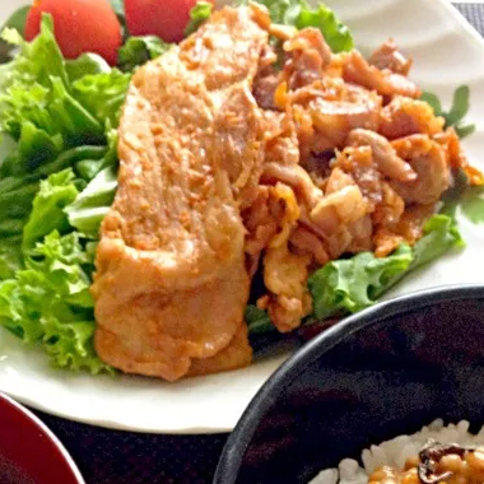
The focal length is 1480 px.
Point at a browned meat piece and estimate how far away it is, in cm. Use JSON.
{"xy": [184, 205], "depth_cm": 43.7}
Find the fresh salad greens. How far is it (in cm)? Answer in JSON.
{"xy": [66, 172], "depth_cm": 46.4}
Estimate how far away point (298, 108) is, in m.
0.467
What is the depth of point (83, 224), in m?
0.450
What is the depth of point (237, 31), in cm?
46.7
